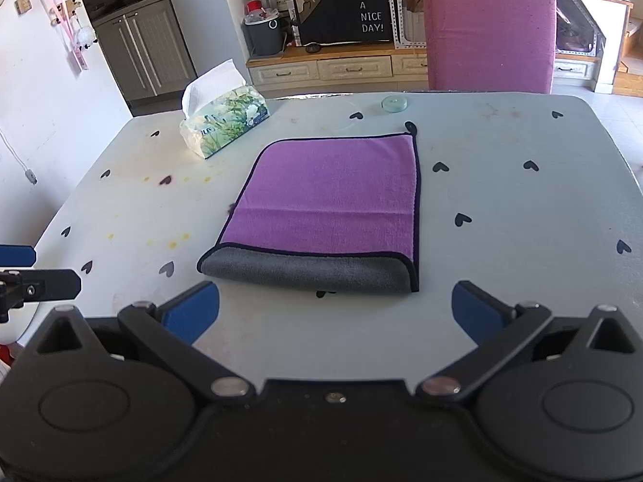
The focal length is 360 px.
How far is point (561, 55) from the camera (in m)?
1.874
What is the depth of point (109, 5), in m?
2.287
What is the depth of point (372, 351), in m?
0.372
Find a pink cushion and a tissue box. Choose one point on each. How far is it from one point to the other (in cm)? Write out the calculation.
Pink cushion: at (490, 33), depth ≈ 165.1 cm
Tissue box: at (235, 111), depth ≈ 68.6 cm
Difference in the image plane ≈ 122.7 cm
Depth difference = 165.1 − 68.6 = 96.5 cm
Distance = √(difference in the image plane² + depth difference²) = √(122.7² + 96.5²) = 156.1 cm
